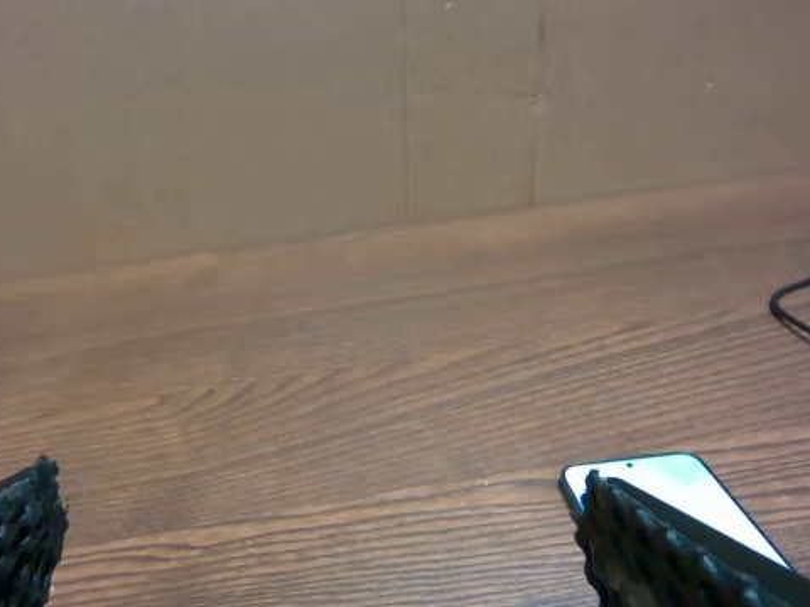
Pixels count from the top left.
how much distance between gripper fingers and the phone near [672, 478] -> I'd put it at 26.6 cm.
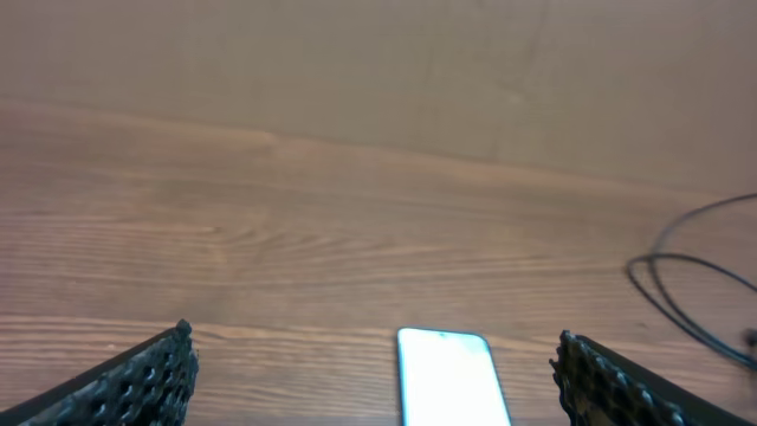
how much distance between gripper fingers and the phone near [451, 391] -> I'd put it at 21.6 cm.
